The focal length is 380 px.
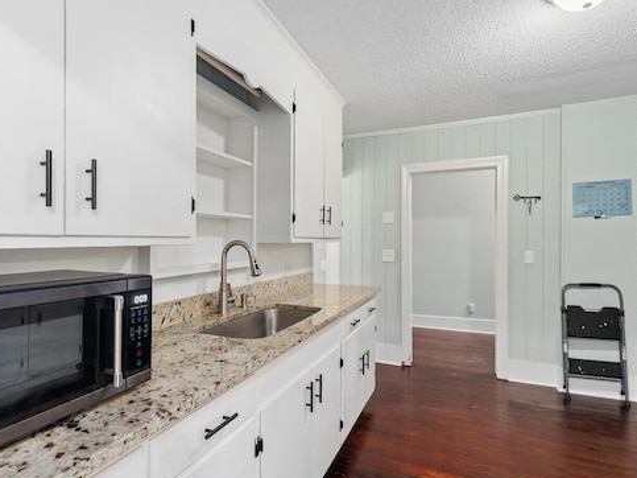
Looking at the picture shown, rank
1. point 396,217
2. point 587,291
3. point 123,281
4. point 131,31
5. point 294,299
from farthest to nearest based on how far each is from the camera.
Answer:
point 396,217, point 587,291, point 294,299, point 131,31, point 123,281

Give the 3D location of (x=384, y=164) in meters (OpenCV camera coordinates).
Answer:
(0.70, -0.80, 3.98)

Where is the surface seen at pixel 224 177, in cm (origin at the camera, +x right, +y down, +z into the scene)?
(-55, -37, 221)

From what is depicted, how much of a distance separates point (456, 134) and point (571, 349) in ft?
7.14

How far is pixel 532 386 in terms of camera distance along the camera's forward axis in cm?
338

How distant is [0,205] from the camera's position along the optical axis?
32.5 inches

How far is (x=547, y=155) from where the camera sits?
3.34 m

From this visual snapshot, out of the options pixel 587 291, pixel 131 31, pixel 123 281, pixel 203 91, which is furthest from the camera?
pixel 587 291

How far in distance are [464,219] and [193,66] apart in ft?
15.5

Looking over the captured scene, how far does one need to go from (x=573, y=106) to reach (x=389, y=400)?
2906 mm

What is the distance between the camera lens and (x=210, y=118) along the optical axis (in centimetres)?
207

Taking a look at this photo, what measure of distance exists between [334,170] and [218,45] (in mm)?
1479

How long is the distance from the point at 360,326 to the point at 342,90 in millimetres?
1751

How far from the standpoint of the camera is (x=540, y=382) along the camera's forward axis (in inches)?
134

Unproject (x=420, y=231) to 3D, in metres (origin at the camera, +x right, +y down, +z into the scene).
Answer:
(1.51, -0.12, 5.59)

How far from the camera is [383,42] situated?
2125mm

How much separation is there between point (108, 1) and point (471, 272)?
16.9ft

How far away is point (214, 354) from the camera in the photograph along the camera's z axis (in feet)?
4.34

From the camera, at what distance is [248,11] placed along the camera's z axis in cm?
171

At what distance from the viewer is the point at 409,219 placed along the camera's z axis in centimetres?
385

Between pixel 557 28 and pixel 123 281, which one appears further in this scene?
pixel 557 28

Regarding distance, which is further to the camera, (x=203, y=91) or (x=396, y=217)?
(x=396, y=217)

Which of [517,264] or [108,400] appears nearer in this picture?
[108,400]
